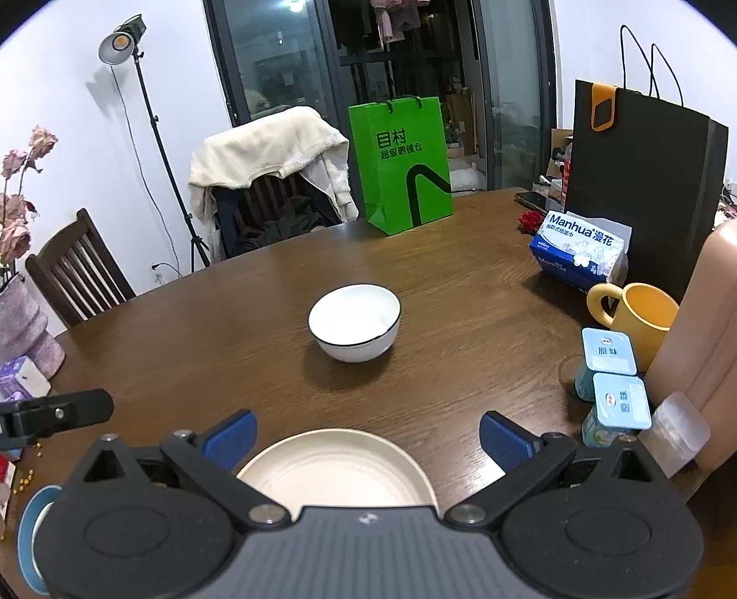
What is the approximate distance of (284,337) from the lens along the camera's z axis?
0.507 meters

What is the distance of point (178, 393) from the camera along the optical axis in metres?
0.450

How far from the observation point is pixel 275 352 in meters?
0.487

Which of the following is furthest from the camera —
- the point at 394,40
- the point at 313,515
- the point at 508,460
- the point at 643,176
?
the point at 394,40

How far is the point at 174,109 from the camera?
1297 mm

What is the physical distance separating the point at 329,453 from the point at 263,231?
3.979ft

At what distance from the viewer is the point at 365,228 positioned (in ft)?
2.419

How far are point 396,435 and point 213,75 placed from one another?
6.564ft

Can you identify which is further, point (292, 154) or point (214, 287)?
point (292, 154)

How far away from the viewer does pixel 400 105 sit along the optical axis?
0.551 m

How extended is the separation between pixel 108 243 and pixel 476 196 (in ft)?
4.703

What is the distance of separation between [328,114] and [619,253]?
1.967 metres

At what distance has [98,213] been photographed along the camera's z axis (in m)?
1.048

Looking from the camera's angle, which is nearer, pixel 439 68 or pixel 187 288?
pixel 187 288

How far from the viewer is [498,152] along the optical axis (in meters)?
2.254

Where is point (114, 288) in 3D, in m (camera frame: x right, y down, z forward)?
(-0.972, -0.166, 1.034)

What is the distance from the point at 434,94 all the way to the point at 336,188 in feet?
9.907

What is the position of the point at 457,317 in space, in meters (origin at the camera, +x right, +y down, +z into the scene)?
(0.127, -0.022, 0.483)

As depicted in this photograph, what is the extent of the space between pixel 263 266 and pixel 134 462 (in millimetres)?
666

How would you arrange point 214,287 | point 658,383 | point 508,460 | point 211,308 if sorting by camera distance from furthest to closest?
1. point 214,287
2. point 211,308
3. point 658,383
4. point 508,460

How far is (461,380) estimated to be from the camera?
1.315 ft

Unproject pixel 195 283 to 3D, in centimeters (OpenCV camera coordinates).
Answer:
(-38.7, -11.0, 69.1)

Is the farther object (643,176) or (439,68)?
(439,68)
